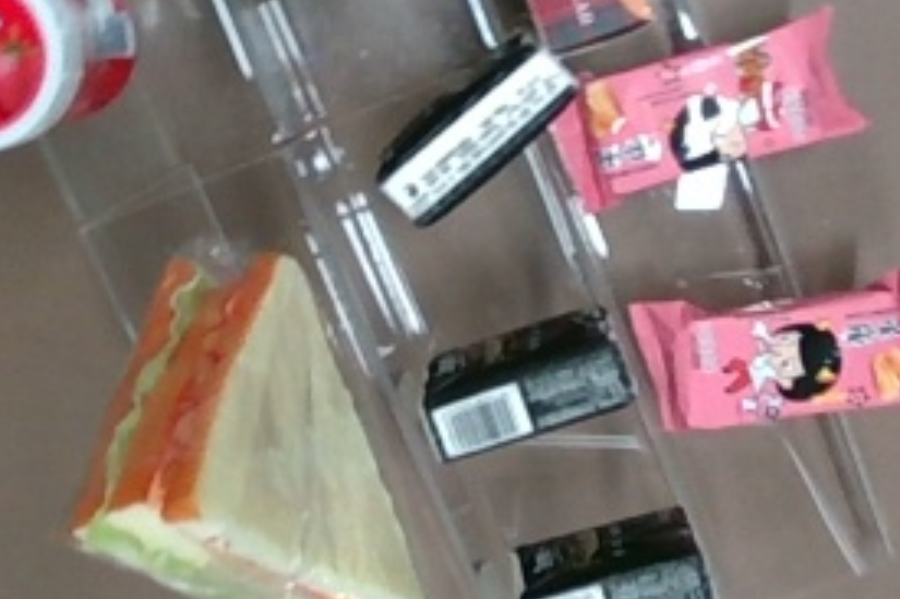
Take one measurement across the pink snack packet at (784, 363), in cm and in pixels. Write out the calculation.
Actual size ≈ 4.9 cm
Opposite edges: (776, 302), (791, 416)
Size in the image = √((791 - 776)² + (416 - 302)²) = 115 px
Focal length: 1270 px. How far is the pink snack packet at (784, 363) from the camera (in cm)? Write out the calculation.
Distance from the camera = focal length · actual size / size in the image = 1270 · 4.9 / 115 = 54.1 cm
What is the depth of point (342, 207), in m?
0.554
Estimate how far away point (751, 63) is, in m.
0.502
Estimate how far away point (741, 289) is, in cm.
58.7
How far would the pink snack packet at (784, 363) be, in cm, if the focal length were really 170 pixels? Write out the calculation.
Distance from the camera = focal length · actual size / size in the image = 170 · 4.9 / 115 = 7.2 cm
